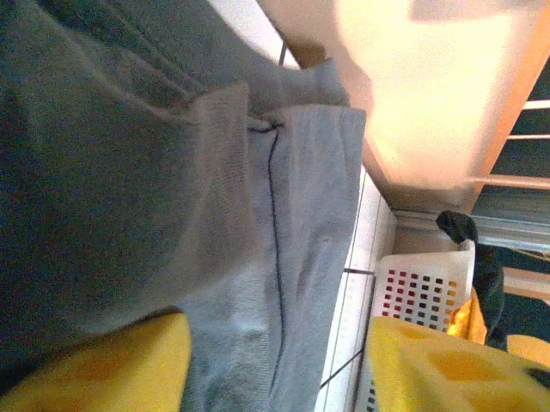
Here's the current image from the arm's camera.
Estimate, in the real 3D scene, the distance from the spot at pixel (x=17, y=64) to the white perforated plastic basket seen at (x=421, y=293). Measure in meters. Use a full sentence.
The distance from the spot at pixel (x=17, y=64) to the white perforated plastic basket seen at (x=421, y=293) is 0.416 m.
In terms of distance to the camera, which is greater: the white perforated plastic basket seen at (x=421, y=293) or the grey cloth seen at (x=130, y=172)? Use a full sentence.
Out of the white perforated plastic basket seen at (x=421, y=293) and the grey cloth seen at (x=130, y=172), the one further from the camera is the white perforated plastic basket.
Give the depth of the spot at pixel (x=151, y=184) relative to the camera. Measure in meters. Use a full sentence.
Along the camera's viewing axis, the spot at pixel (x=151, y=184) is 0.080 m out.
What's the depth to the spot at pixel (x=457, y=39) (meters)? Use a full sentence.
The spot at pixel (x=457, y=39) has a depth from the camera of 0.164 m.
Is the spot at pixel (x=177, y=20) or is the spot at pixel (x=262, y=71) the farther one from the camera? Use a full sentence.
Of the two, the spot at pixel (x=177, y=20) and the spot at pixel (x=262, y=71), the farther is the spot at pixel (x=262, y=71).
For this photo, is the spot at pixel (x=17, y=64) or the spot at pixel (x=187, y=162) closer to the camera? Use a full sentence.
Looking at the spot at pixel (x=17, y=64) and the spot at pixel (x=187, y=162), the camera sits closer to the spot at pixel (x=17, y=64).
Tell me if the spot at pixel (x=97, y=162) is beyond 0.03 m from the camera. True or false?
true
